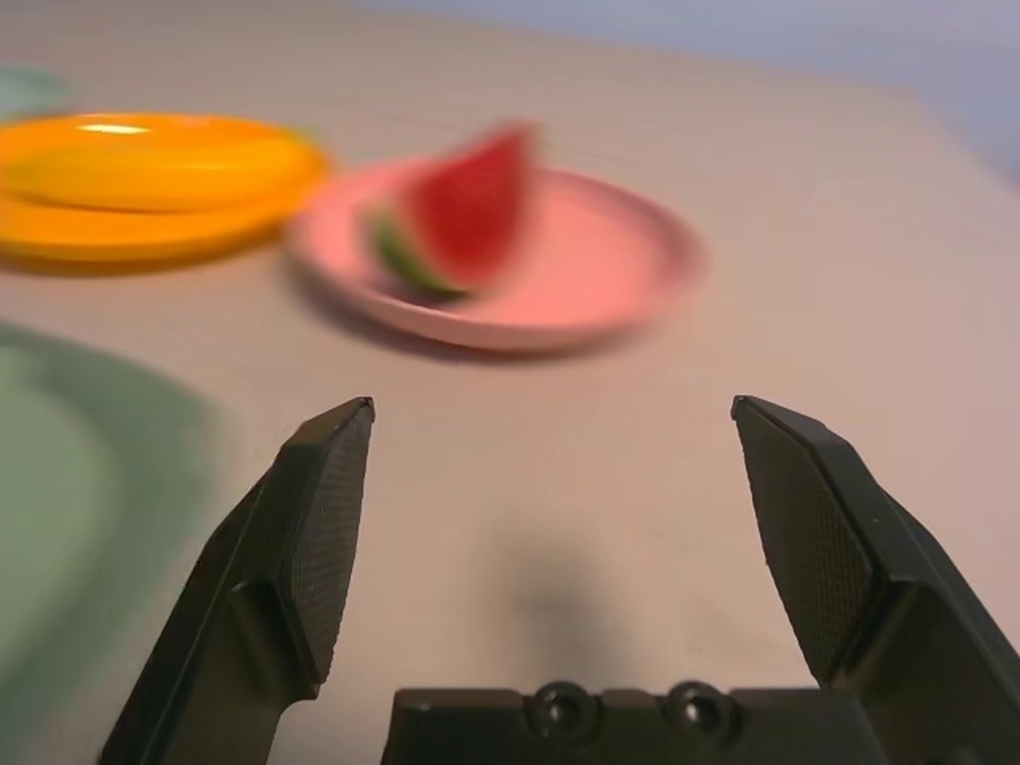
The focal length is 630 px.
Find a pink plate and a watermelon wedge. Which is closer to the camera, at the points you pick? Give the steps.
Pink plate: at (608, 258), depth ≈ 33.9 cm
Watermelon wedge: at (443, 235), depth ≈ 25.9 cm
Compare the depths: 25.9 < 33.9
Closer: watermelon wedge
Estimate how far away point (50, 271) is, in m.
0.28
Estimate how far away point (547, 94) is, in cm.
57.5
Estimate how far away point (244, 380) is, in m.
0.24
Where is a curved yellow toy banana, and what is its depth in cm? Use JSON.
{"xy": [115, 176], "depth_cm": 32.3}
